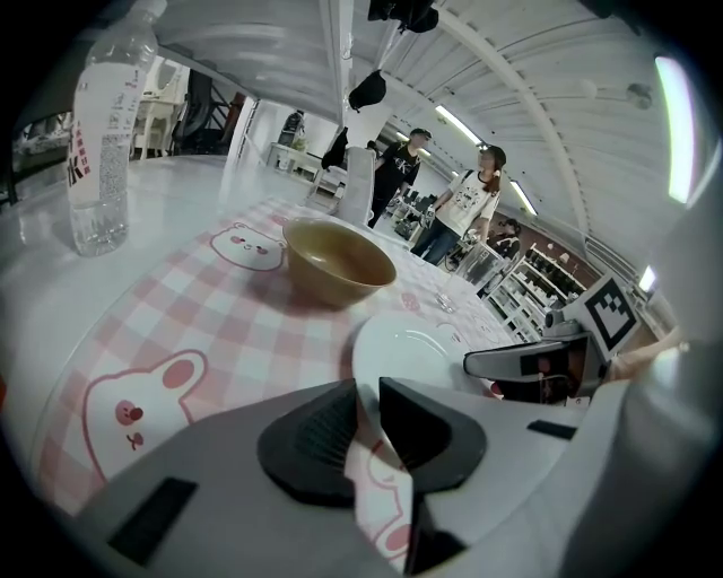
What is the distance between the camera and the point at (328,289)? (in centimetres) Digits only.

12.9

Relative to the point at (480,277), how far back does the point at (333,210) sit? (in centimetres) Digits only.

84.0

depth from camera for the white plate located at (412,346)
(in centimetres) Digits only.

15.4

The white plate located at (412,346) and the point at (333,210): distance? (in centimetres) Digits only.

115.1

